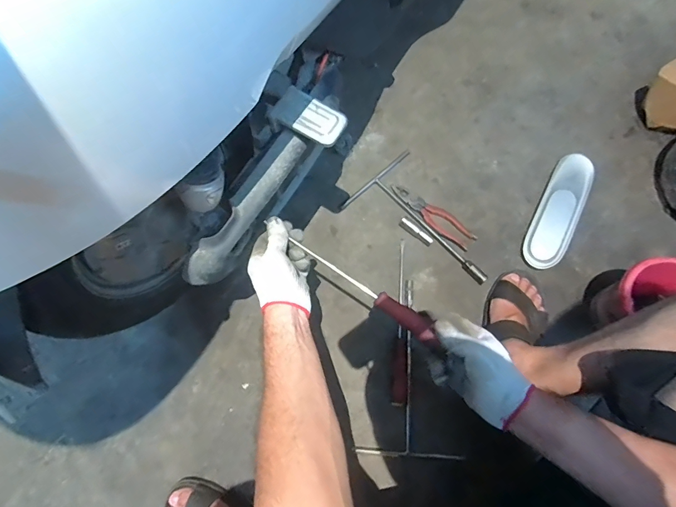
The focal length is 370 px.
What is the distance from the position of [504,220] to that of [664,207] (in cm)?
33.7

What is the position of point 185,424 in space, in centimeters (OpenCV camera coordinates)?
(-27.5, 30.8, 66.1)

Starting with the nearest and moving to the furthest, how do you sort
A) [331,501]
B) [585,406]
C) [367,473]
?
1. [331,501]
2. [585,406]
3. [367,473]

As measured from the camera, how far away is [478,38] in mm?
898

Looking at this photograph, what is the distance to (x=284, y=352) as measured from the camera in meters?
0.399

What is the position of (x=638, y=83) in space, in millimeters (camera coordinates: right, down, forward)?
(701, -396, 854)

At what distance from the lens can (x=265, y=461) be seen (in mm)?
324

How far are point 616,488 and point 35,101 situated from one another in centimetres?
53.1

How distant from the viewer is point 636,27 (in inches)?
35.96

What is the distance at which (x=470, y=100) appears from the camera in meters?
0.838

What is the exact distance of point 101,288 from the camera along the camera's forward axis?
0.477 metres

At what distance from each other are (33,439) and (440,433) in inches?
28.49

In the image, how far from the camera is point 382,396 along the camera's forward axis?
2.148 feet

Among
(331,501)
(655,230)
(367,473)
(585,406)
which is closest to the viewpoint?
(331,501)

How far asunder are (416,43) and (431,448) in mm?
869

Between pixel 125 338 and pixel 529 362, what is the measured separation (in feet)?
2.307

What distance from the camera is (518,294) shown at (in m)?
0.667

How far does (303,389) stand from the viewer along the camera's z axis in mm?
378

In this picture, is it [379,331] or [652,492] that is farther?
[379,331]

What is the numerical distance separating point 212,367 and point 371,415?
0.303 m

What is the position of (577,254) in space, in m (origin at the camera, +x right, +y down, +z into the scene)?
(0.480, 0.003, 0.737)

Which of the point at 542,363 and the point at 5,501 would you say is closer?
the point at 542,363

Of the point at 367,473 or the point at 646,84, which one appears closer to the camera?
the point at 367,473
